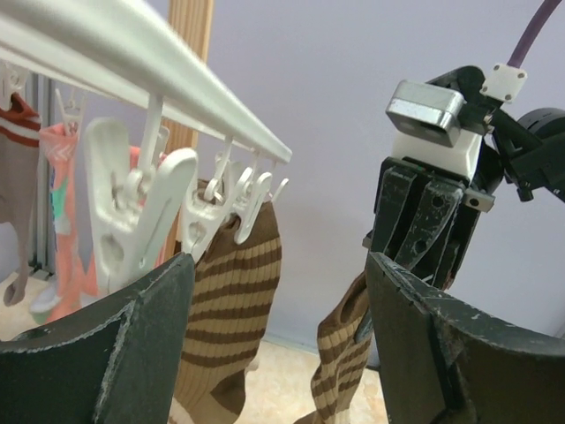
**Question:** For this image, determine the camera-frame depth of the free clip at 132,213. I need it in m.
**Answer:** 0.12 m

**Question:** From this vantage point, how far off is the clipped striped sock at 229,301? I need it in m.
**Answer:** 0.29 m

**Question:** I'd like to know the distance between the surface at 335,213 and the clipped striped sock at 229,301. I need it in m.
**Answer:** 0.42 m

